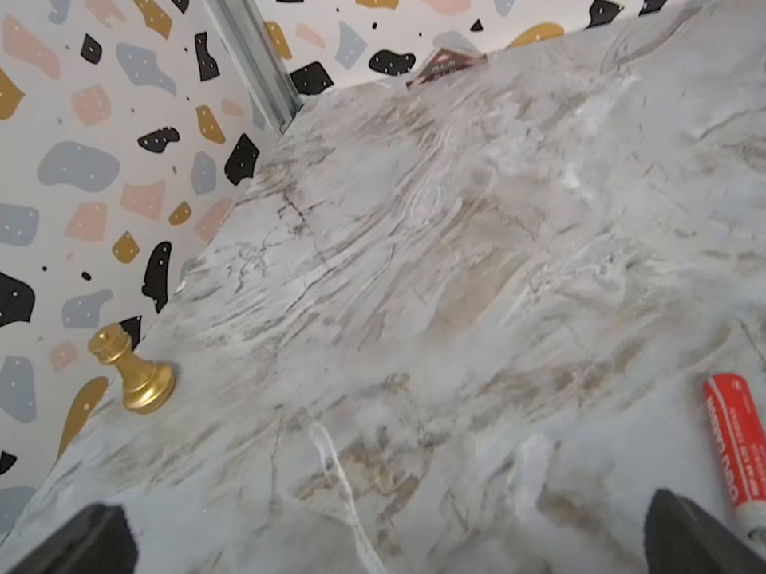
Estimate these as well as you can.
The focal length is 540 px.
[request] Figure out whether the red battery lies left or right of the hand.
[reply] Right
[request] Could you estimate how far the red battery is from the camera? I need it in mm.
[reply] 161 millimeters
